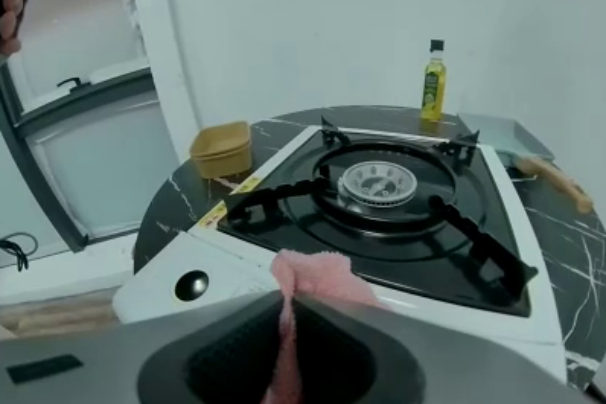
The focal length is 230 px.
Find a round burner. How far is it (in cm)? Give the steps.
Location: (376, 183)
Edge pixels: (341, 176), (414, 191)
Size in pixels = sqrt((414 - 341)**2 + (191 - 176)**2) = 75 px
Physical size ~ 6.9 cm
Distance = focal length * physical size / size in pixels = 230 * 6.9 / 75 = 21.2 cm
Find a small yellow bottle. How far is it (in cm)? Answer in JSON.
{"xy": [434, 86], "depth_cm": 51.8}
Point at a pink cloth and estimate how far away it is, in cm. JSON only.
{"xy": [325, 275], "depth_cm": 11.1}
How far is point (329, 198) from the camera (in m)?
0.18
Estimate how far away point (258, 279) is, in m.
0.13
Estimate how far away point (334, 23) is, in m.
0.84
